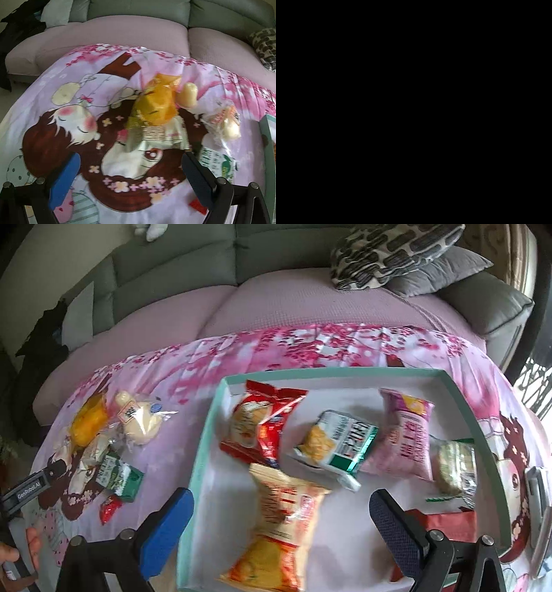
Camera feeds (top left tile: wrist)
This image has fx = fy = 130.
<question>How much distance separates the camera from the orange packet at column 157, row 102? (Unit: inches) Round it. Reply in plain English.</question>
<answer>Relative to the camera, the orange packet at column 157, row 102 sits at a depth of 6 inches.</answer>
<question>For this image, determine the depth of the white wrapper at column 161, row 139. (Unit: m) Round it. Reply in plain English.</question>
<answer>The white wrapper at column 161, row 139 is at a depth of 0.18 meters.</answer>
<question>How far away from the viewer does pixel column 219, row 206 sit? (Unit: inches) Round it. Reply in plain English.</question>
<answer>Pixel column 219, row 206 sits 2 inches from the camera.</answer>
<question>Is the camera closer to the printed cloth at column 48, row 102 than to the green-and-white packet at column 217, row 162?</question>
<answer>no</answer>
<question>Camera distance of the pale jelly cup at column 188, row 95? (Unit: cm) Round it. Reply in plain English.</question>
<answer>In camera coordinates, the pale jelly cup at column 188, row 95 has a depth of 22 centimeters.</answer>
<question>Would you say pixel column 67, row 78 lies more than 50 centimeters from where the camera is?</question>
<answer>no</answer>
